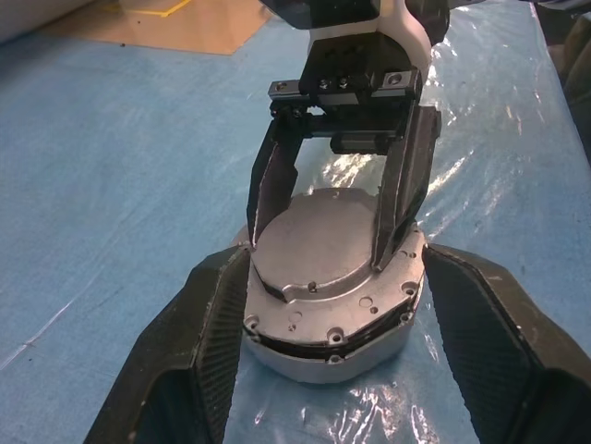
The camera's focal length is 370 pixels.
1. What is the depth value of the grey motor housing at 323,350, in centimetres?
That's 14 cm.
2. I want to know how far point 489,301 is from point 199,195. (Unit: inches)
Best guess: 9 in.
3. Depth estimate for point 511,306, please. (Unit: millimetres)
It's roughly 68 mm from the lens.
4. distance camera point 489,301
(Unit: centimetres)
I'd say 7 cm.
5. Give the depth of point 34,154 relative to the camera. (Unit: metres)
0.32 m from the camera.
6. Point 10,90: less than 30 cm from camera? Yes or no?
No.
